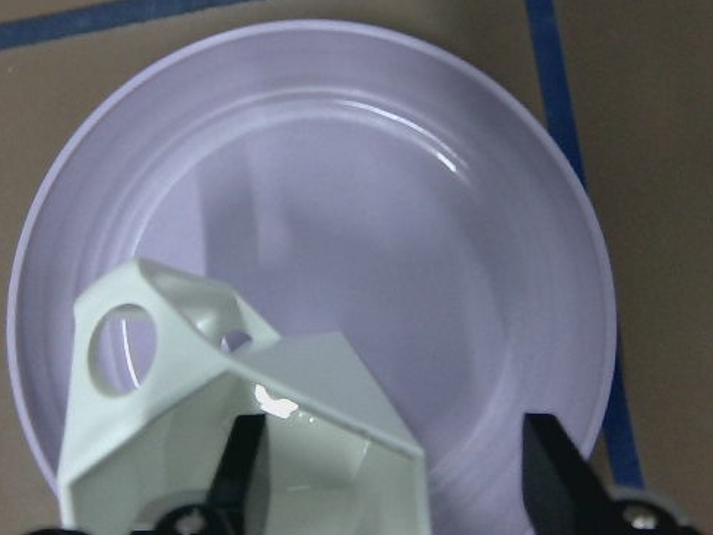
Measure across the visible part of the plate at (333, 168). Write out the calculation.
Actual span: about 19.4 cm
Edges: (24, 228), (614, 315)
Span in the image = sqrt((614 - 24)^2 + (315 - 228)^2) = 596 px
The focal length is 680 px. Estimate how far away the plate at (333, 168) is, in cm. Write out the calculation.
Depth = focal length * actual span / span in the image = 680 * 19.4 / 596 = 22.1 cm
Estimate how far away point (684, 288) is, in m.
0.241
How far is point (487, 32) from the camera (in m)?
0.244
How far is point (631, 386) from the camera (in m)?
0.242
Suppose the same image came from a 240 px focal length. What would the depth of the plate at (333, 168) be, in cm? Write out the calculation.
Depth = focal length * actual span / span in the image = 240 * 19.4 / 596 = 7.8 cm
